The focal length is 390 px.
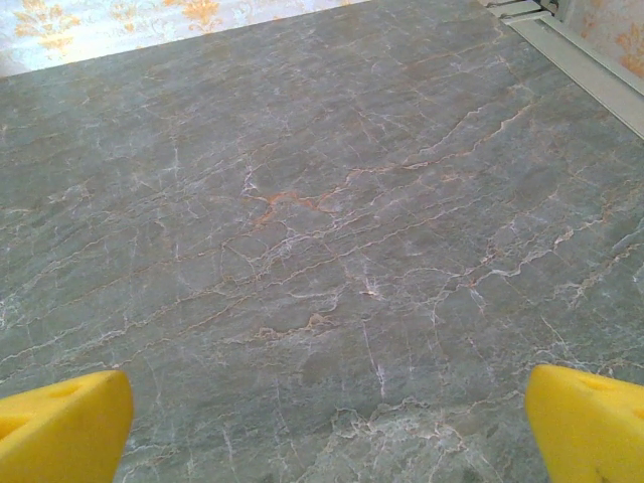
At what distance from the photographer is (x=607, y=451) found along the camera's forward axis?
0.225 ft

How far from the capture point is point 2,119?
0.336m

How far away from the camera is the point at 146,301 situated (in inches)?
7.58

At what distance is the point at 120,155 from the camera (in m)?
0.276

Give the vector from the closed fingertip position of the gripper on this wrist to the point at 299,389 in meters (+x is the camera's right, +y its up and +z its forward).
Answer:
(-0.011, -0.025, 0.062)

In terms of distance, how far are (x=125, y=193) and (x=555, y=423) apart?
0.251m

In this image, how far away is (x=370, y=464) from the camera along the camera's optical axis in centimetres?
13.5

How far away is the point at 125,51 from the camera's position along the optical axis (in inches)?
15.54

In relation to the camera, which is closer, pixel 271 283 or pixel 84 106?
pixel 271 283

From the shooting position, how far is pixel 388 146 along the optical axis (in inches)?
9.60

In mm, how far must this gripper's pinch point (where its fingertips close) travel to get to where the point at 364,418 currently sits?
62

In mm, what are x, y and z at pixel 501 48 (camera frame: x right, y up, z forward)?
(136, 146, 301)

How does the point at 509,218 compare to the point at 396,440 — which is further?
the point at 509,218

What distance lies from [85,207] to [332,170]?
15.7 centimetres

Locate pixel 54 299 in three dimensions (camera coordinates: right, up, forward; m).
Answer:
(-0.140, -0.032, 0.201)

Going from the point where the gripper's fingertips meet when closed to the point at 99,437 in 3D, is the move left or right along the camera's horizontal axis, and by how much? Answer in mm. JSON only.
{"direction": "left", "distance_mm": 48}

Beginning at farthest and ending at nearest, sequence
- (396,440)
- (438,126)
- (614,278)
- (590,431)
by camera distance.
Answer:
1. (438,126)
2. (614,278)
3. (396,440)
4. (590,431)

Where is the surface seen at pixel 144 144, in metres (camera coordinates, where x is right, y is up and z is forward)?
(-0.131, 0.068, 0.282)

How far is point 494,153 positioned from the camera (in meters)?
0.227

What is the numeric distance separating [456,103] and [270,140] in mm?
128

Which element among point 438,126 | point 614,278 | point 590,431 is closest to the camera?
point 590,431

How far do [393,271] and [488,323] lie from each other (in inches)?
1.83

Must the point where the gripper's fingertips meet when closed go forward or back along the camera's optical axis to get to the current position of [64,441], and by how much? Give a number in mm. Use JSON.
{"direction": "back", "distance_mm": 22}

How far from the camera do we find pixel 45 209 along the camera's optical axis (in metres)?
0.249

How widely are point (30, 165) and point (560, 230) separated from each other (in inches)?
13.60

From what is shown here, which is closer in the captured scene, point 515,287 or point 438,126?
point 515,287

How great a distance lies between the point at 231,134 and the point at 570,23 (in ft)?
1.113
